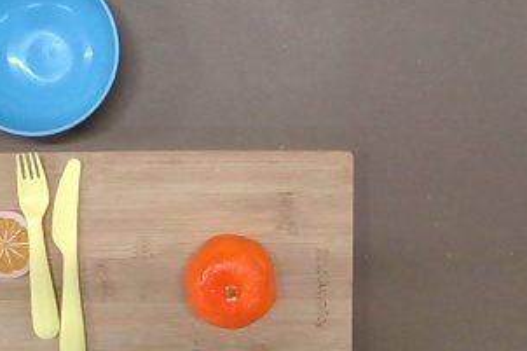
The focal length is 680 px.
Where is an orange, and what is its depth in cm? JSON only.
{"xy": [229, 278], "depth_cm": 52.0}
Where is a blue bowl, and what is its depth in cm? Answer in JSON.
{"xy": [32, 42], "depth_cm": 56.1}
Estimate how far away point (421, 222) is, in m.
0.588
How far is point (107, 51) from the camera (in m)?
0.545
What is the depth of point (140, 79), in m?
0.577
